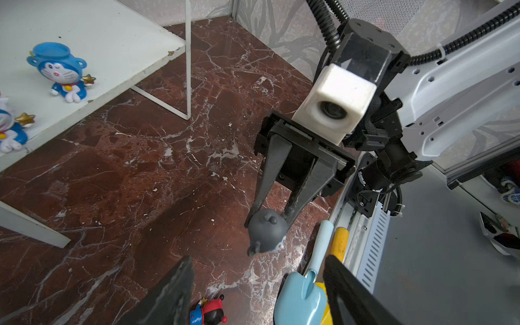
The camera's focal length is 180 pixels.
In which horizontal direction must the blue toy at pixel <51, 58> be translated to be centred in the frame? Right.
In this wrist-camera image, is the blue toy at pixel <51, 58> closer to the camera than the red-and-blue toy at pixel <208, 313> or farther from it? Closer.
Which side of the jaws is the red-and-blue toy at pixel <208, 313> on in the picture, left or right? Left.
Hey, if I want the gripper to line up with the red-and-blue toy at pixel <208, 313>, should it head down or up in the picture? Down.
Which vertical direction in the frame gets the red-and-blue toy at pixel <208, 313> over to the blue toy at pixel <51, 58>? Up.
